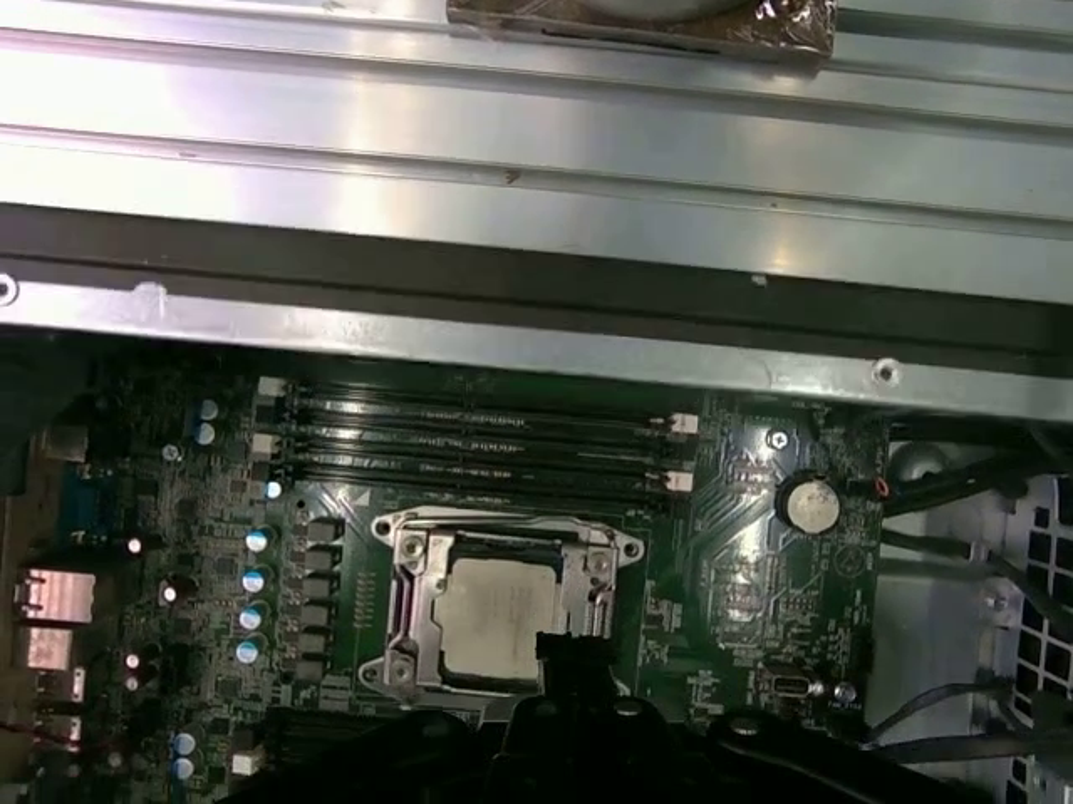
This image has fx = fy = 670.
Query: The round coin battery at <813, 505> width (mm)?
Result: 24 mm
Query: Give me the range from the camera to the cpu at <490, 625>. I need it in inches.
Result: 10 in
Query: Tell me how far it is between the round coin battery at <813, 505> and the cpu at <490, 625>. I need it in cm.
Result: 13 cm
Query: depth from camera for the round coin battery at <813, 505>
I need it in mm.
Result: 251 mm
